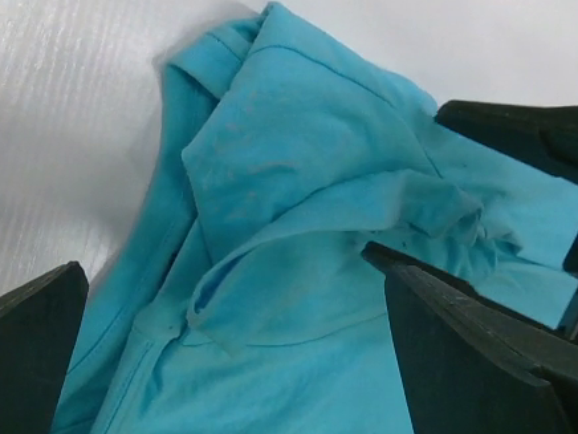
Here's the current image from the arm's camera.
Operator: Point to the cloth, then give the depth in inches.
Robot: (283, 222), 7.8 inches
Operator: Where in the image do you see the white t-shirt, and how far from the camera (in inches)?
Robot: white t-shirt not visible
